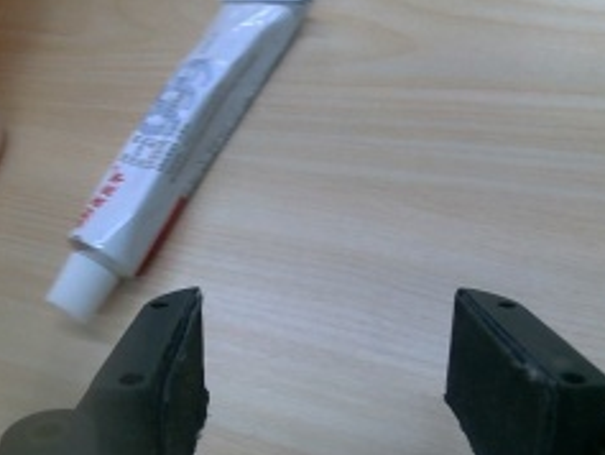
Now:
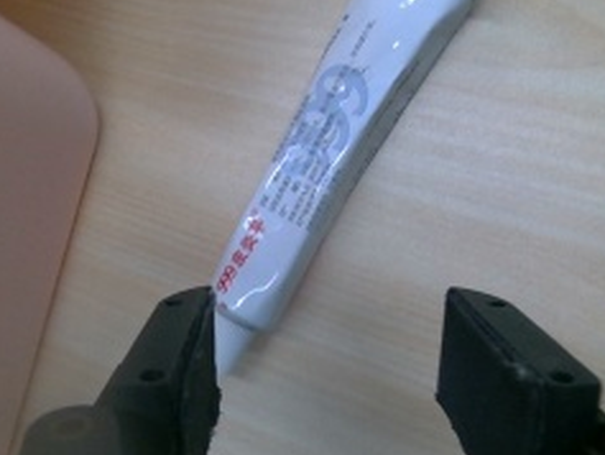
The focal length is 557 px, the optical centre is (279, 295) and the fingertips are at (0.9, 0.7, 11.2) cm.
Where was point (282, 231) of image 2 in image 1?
[137, 176]
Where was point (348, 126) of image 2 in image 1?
[195, 94]
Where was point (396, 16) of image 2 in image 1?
[238, 28]
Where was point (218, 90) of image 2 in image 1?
[104, 108]
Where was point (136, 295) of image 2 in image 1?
[16, 278]
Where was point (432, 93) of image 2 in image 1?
[277, 88]
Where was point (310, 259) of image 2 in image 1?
[168, 215]
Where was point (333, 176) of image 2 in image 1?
[182, 129]
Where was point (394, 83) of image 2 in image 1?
[233, 65]
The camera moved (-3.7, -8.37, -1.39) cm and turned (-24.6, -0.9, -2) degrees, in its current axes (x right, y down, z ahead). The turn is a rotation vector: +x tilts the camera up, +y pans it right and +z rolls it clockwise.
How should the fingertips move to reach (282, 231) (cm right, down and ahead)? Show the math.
Same point in image 1: (137, 176)
Lens distortion: small
Without the rotation = (137, 176) rotated by (24.6, 0.9, 2) degrees = (126, -125)
Parallax in y = -125 - 231 = -356 px
Pixels from centre = -125 - 295 = -420 px
Depth = (focal length * move down - pixels from centre * move ahead) / parallax = (557 * (-8.37) - (-420) * (-1.39)) / (-356) = (-4662.09 - 583.8) / (-356) = -5245.89 / (-356) = 14.7 cm
Right of the camera = (x - centre x) * depth / focal length = (282 - 279) * 14.7 / 557 = 0.1 cm
Down from the camera = (y - centre y) * depth / focal length = (231 - 295) * 14.7 / 557 = -1.7 cm
From the fingertips = (right, down, depth) - fingertips = (0.1, -1.7, 14.7) - (0.9, 0.7, 11.2) = (-0.8, -2.4, 3.5) cm
If I closed now, would that point be between the fingertips? no
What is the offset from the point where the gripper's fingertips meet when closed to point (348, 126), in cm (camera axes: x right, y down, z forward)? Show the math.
Same point in image 1: (195, 94)
Lens distortion: small
Without the rotation = (195, 94) rotated by (24.6, 0.9, 2) degrees = (193, -254)
Parallax in y = -254 - 126 = -380 px
Pixels from centre = -254 - 295 = -549 px
Depth = (focal length * move down - pixels from centre * move ahead) / parallax = (557 * (-8.37) - (-549) * (-1.39)) / (-380) = (-4662.09 - 763.11) / (-380) = -5425.2 / (-380) = 14.3 cm
Right of the camera = (x - centre x) * depth / focal length = (348 - 279) * 14.3 / 557 = 1.8 cm
Down from the camera = (y - centre y) * depth / focal length = (126 - 295) * 14.3 / 557 = -4.3 cm
From the fingertips = (right, down, depth) - fingertips = (1.8, -4.3, 14.3) - (0.9, 0.7, 11.2) = (0.9, -5.0, 3.1) cm
If I closed now, would that point be between the fingertips? no
